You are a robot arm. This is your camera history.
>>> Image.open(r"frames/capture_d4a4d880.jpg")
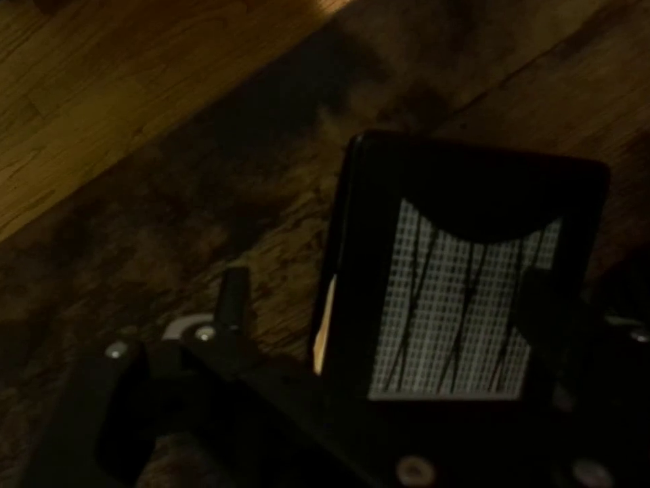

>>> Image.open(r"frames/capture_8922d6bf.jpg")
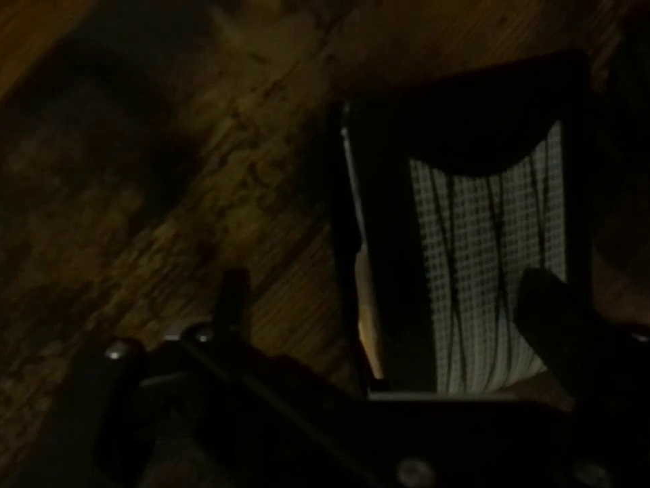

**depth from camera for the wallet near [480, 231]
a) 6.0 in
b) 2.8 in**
a

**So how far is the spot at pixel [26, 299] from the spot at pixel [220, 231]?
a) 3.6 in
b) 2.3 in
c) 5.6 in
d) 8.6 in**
b

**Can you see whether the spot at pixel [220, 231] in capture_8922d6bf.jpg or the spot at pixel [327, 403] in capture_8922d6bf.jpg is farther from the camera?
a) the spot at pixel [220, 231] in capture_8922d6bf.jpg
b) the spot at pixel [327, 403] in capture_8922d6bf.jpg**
a

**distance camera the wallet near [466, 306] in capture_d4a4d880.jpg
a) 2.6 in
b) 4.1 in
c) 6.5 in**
c

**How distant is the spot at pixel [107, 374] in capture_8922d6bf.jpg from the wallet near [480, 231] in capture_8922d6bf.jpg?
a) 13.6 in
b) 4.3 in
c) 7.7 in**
b

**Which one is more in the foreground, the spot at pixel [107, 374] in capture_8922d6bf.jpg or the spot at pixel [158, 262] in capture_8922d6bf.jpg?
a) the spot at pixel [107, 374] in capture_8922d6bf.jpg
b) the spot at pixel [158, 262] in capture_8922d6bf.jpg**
a

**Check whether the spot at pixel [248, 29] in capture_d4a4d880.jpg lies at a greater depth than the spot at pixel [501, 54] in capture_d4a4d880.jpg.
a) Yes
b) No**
a

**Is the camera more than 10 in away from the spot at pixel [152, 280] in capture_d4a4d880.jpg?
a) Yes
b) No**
b

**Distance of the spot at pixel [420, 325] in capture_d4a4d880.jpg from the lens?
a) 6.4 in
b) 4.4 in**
a

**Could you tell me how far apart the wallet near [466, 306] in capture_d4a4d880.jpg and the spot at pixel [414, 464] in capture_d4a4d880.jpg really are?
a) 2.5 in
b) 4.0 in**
b

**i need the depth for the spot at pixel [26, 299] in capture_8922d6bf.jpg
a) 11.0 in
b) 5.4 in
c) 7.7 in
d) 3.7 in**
b

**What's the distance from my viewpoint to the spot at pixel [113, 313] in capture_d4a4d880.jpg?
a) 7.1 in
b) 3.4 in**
a

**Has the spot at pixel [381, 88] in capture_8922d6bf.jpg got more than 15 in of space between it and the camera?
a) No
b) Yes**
a

